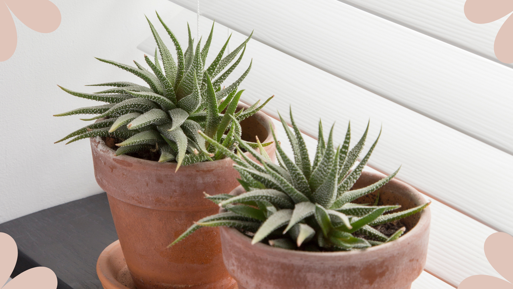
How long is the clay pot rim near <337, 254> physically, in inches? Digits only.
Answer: 4.3
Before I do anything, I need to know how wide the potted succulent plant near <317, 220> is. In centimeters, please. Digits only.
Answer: 12.1
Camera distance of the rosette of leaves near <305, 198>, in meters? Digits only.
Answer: 0.370
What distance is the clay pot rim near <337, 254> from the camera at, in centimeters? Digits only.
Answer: 34.5
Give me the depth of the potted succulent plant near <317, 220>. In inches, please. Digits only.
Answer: 14.4
